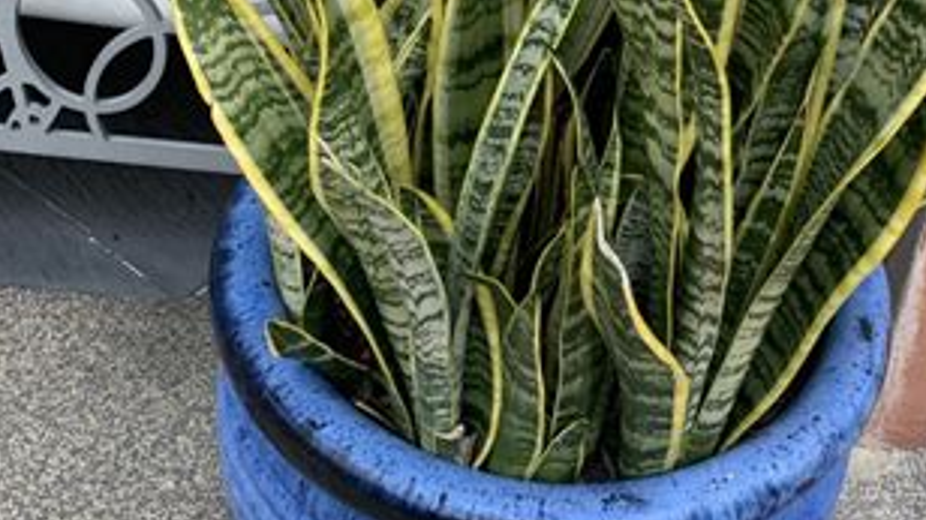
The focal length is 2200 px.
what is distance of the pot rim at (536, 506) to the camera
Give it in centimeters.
Approximately 151 centimeters.
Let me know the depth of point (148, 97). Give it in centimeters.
Approximately 238 centimeters.
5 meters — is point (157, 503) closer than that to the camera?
Yes.
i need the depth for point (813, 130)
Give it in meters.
Approximately 1.51 meters.
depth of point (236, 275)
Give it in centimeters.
Approximately 166 centimeters.
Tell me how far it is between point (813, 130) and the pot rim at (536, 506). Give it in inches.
Approximately 13 inches.
